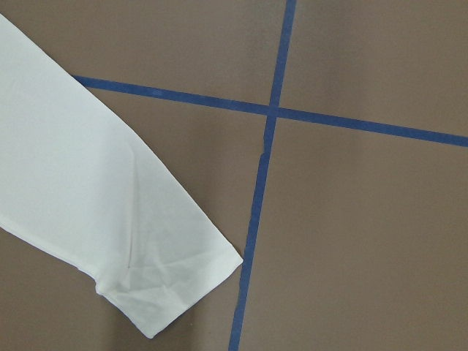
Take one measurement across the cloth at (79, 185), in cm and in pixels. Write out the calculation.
Real size ≈ 15.8 cm
Opposite edges: (29, 243), (129, 128)
Size in pixels = √((129 − 29)² + (243 − 128)²) = 152 px
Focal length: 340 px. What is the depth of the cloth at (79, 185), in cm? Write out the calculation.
Depth = focal length × real size / size in pixels = 340 × 15.8 / 152 = 35.3 cm
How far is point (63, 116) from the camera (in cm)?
35.0
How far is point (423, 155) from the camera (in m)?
0.34
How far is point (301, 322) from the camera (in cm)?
34.0
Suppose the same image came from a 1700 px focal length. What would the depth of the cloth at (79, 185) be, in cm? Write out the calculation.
Depth = focal length × real size / size in pixels = 1700 × 15.8 / 152 = 176.7 cm
